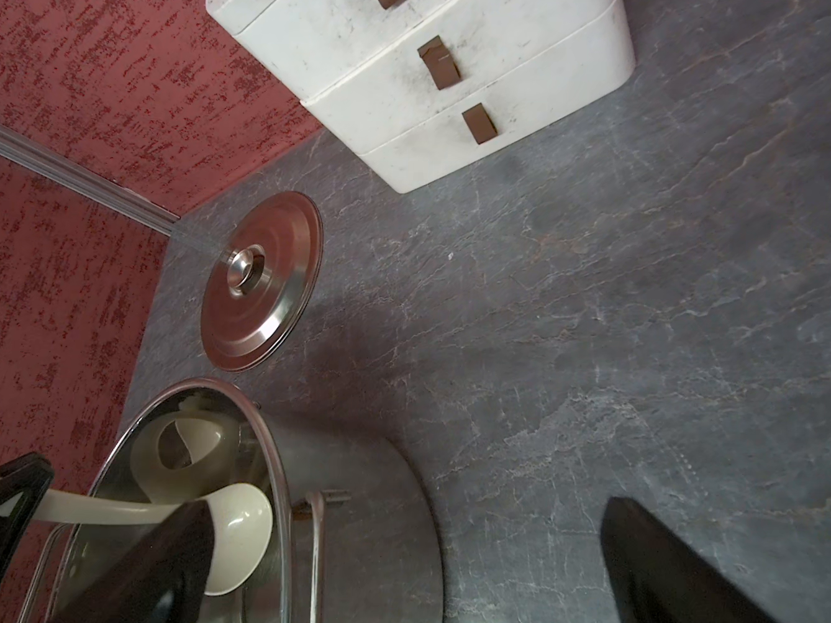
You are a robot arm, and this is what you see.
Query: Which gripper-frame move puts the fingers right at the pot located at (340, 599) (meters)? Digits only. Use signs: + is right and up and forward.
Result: (-0.035, -0.162, 0.074)
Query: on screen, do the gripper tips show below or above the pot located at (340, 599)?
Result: above
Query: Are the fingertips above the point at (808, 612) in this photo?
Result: yes
